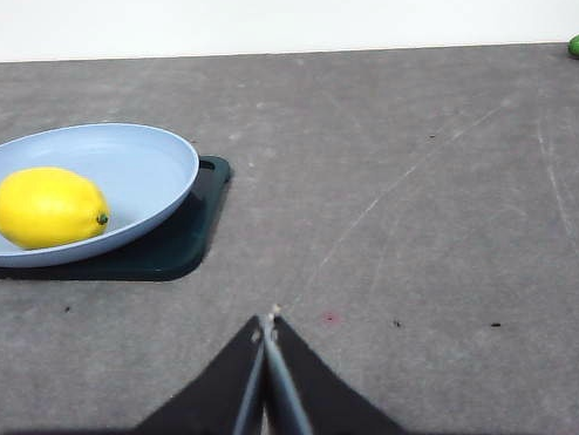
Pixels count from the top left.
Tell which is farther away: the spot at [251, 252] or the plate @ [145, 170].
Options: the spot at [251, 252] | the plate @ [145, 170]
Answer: the plate @ [145, 170]
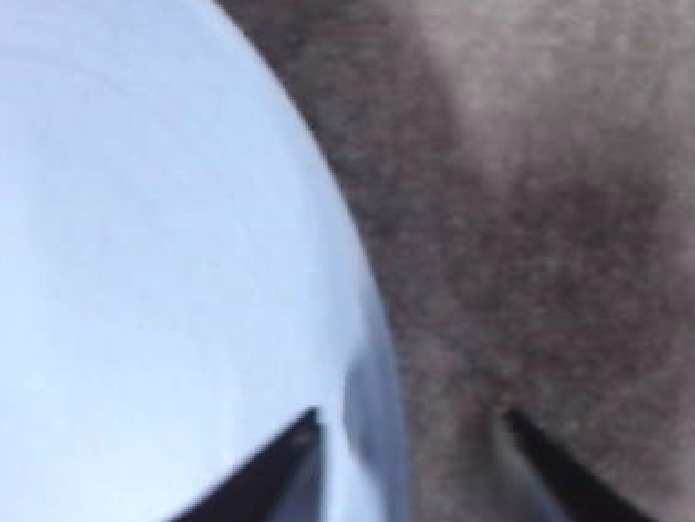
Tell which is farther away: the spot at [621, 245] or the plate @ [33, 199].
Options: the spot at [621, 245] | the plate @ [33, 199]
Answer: the plate @ [33, 199]
